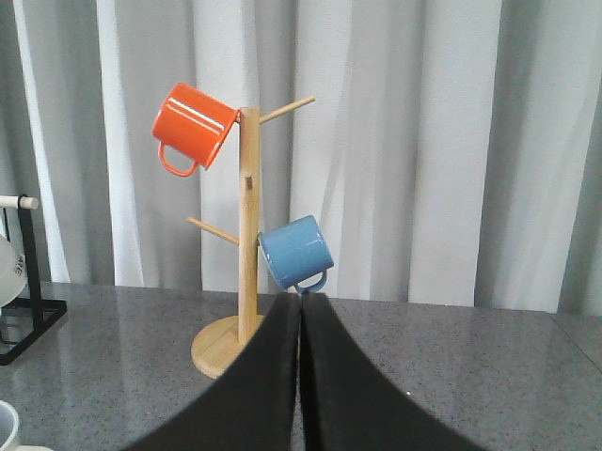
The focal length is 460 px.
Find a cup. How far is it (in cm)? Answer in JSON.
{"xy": [193, 122], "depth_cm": 45.6}
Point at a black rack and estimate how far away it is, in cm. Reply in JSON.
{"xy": [28, 317], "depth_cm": 60.2}
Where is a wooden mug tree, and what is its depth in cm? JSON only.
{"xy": [220, 342], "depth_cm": 56.4}
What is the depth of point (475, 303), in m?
0.708
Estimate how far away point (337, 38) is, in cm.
57.9
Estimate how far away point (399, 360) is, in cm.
55.9
